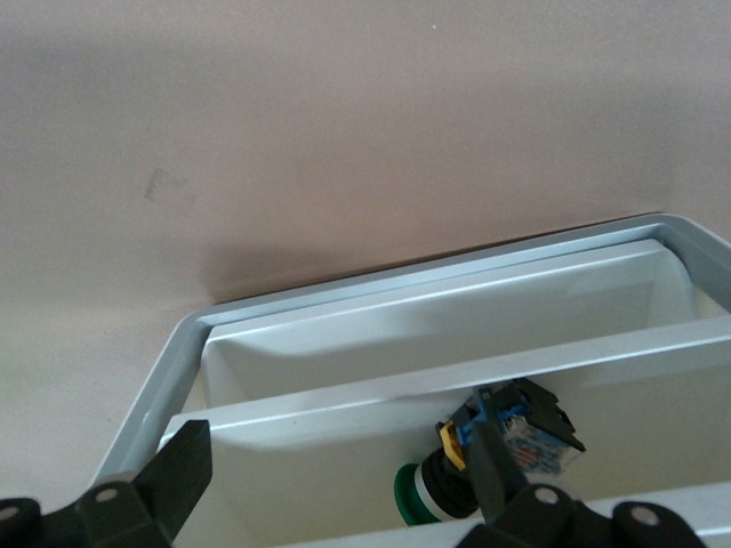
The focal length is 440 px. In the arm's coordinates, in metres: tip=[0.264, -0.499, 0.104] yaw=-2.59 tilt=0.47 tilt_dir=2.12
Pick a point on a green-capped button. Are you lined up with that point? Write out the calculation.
Green-capped button: at (428, 490)
Going straight down, the gripper lands at: (344, 395)
Gap right in the image ≈ 0.035 m
Gap up in the image ≈ -0.037 m
Image right, in the arm's axes = (cos(yaw), sin(yaw)) = (cos(-2.59), sin(-2.59)) = (-0.852, -0.524)
Image up, in the arm's axes = (-sin(yaw), cos(yaw)) = (0.524, -0.852)
Move = gap right × image right + gap up × image up = 0.035 × (-0.852, -0.524) + (-0.037) × (0.524, -0.852) = (-0.049, 0.013) m
New position = tip + move = (0.264, -0.499) + (-0.049, 0.013) = (0.215, -0.486) m
Distance to move = √((-0.049)² + 0.013²) = 0.051 m
Lined up (within 0.02 m)? 0.051 ≥ 0.02, so no
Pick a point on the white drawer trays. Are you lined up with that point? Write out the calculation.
White drawer trays: at (344, 343)
Going straight down, the gripper lands at: (344, 395)
Gap right in the image ≈ -0.004 m
Gap up in the image ≈ -0.026 m, ignoring height (the point only appears above the landing spot because of the viewpoint)
Image right, in the arm's axes = (cos(yaw), sin(yaw)) = (cos(-2.59), sin(-2.59)) = (-0.852, -0.524)
Image up, in the arm's axes = (-sin(yaw), cos(yaw)) = (0.524, -0.852)
Move = gap right × image right + gap up × image up = -0.004 × (-0.852, -0.524) + (-0.026) × (0.524, -0.852) = (-0.010, 0.024) m
New position = tip + move = (0.264, -0.499) + (-0.010, 0.024) = (0.254, -0.475) m
Distance to move = √((-0.010)² + 0.024²) = 0.026 m
Lined up (within 0.02 m)? 0.026 ≥ 0.02, so no
